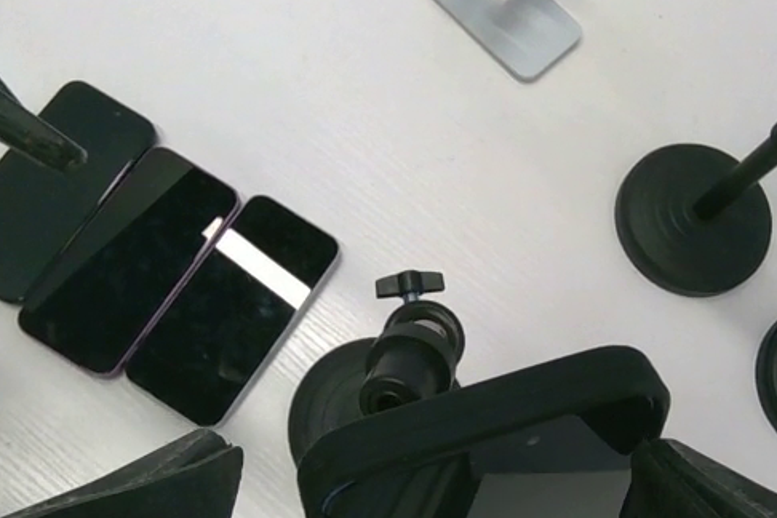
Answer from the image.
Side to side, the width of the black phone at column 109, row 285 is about 7 centimetres.
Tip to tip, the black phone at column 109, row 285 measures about 14 centimetres.
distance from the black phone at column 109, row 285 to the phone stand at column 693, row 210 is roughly 39 centimetres
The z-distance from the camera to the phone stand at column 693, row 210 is 47 centimetres.
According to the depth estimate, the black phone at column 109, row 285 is 43 centimetres from the camera.
